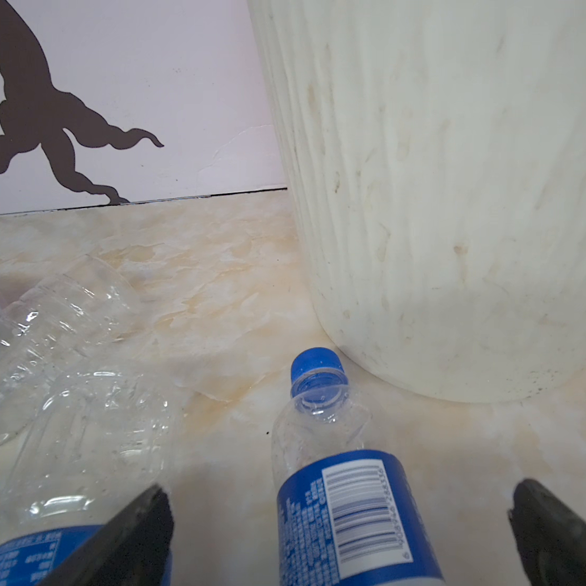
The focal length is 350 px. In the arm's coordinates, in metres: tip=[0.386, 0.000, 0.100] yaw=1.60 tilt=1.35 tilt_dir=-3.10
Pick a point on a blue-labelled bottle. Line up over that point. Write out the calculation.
Blue-labelled bottle: pixel (358, 524)
Going straight down, the gripper lands at: (350, 555)
Gap right in the image ≈ 0.003 m
Gap up in the image ≈ 0.008 m
Image right, in the arm's axes = (cos(yaw), sin(yaw)) = (cos(1.60), sin(1.60)) = (-0.029, 1.000)
Image up, in the arm's axes = (-sin(yaw), cos(yaw)) = (-1.000, -0.029)
Move = gap right · image right + gap up · image up = 0.003 · (-0.029, 1.000) + 0.008 · (-1.000, -0.029) = (-0.008, 0.003) m
Target = tip + move = (0.386, 0.000) + (-0.008, 0.003) = (0.378, 0.003) m
Length of the move = √((-0.008)² + 0.003²) = 0.009 m
Already lined up (within 0.02 m)? 0.009 < 0.02, so yes
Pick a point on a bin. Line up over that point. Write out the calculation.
Bin: pixel (478, 191)
Going straight down, the gripper lands at: (350, 555)
Gap right in the image ≈ 0.049 m
Gap up in the image ≈ 0.078 m
Image right, in the arm's axes = (cos(yaw), sin(yaw)) = (cos(1.60), sin(1.60)) = (-0.029, 1.000)
Image up, in the arm's axes = (-sin(yaw), cos(yaw)) = (-1.000, -0.029)
Move = gap right · image right + gap up · image up = 0.049 · (-0.029, 1.000) + 0.078 · (-1.000, -0.029) = (-0.079, 0.047) m
Target = tip + move = (0.386, 0.000) + (-0.079, 0.047) = (0.307, 0.047) m
Length of the move = √((-0.079)² + 0.047²) = 0.092 m
Already lined up (within 0.02 m)? 0.092 ≥ 0.02, so no
